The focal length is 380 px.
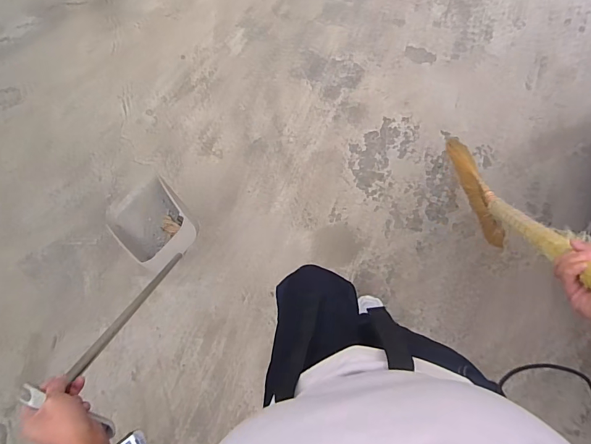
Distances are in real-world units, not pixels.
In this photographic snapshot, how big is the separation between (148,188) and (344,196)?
0.690 metres

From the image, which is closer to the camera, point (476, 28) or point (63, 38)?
point (476, 28)

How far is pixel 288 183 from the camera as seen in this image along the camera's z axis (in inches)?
57.39

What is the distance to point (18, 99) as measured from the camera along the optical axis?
1.793 meters

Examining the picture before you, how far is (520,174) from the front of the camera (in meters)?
1.319

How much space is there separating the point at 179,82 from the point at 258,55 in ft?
1.164

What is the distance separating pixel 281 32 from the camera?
1536 mm

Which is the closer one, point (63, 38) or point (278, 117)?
point (278, 117)

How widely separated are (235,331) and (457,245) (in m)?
0.866

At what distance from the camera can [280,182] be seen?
1.466 metres

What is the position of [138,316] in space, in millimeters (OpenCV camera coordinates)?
(-621, 375, 1481)

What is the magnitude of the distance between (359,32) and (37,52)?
1464 mm

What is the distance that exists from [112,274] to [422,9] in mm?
1602

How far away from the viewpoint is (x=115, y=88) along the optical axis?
1.641 metres

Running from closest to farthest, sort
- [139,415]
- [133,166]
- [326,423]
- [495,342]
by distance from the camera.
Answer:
[326,423] → [495,342] → [139,415] → [133,166]

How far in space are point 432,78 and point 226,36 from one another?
0.835m

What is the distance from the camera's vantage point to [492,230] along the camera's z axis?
106.0cm

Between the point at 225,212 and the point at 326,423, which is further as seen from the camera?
the point at 225,212

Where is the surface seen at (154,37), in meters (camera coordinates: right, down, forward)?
(-0.609, -0.794, 1.633)

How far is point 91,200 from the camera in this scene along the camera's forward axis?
1.582m

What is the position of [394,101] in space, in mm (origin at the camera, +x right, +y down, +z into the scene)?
(368, -448, 1425)

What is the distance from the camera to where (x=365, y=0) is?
1.485 m

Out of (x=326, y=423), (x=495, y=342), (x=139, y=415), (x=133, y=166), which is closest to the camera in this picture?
(x=326, y=423)
